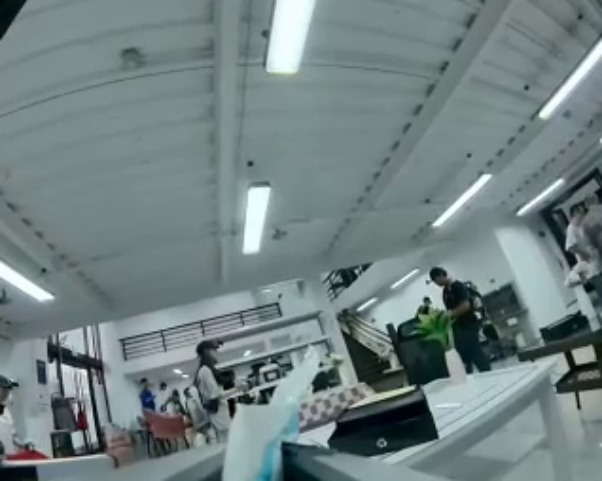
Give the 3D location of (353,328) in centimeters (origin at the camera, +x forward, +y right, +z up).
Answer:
(531.4, 103.0, -165.6)

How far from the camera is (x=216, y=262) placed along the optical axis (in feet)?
13.65

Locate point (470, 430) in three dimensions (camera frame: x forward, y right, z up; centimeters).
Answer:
(51.2, 39.6, -39.9)

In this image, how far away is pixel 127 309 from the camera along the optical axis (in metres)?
4.04

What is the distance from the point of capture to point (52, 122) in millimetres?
1515

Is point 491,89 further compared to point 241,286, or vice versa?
point 241,286

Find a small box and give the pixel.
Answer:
(387, 423)

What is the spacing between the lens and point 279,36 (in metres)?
1.42

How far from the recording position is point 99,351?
184.17 inches

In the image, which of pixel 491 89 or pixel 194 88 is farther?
pixel 491 89

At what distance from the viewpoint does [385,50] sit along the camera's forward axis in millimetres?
2124

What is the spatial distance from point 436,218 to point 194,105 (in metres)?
4.18

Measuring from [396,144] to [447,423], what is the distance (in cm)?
312.8

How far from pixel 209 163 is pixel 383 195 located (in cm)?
221.7

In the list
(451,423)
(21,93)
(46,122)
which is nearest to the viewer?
(451,423)

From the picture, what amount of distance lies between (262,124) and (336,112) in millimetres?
672

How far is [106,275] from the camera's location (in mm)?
3323

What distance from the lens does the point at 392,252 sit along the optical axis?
5.00 m
